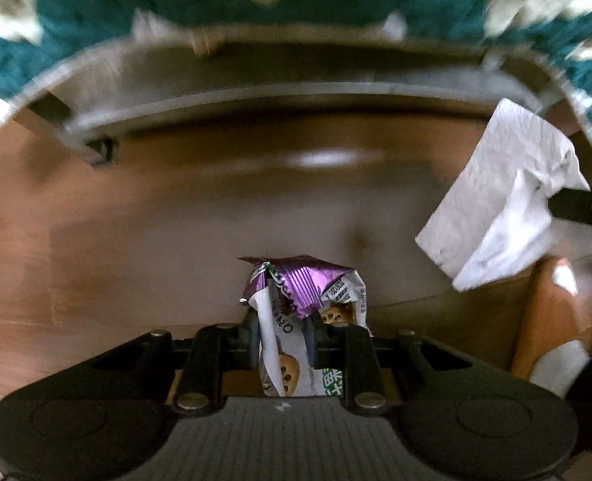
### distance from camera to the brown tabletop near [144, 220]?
That's 31.5 cm.

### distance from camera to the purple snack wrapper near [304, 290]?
That's 14.0 cm.

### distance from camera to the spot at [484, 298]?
That's 33.9 cm.

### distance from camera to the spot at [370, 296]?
That's 32.9 cm.

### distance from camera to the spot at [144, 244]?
That's 31.3 cm.

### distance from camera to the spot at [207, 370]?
That's 7.5 cm.

